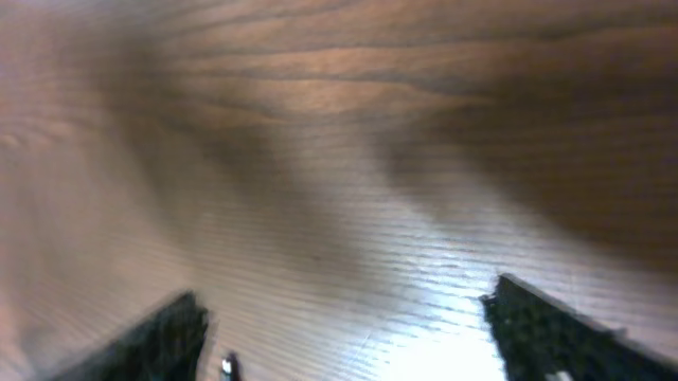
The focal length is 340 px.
So how far away from us is point column 269, row 189 in this picture? Answer: ~188 mm.
Which is closer to the camera if you compare point column 290, row 212 and point column 461, row 104? Answer: Point column 461, row 104.
Let me know how far beyond point column 268, row 225 point column 154, row 138 sits along the viewing direction. Answer: ~49 mm.
Looking at this photo, would you say point column 555, row 146 is nearer to the camera than point column 54, row 302? Write 1 for yes and 0 for no. Answer: 1
How far is point column 555, row 146 to point column 269, row 189? Answer: ~133 mm.
Checking: how far is point column 54, row 302 from point column 268, row 225? Answer: ~298 mm.
Point column 461, row 104 from point column 290, row 212, distance? Answer: ~98 mm.
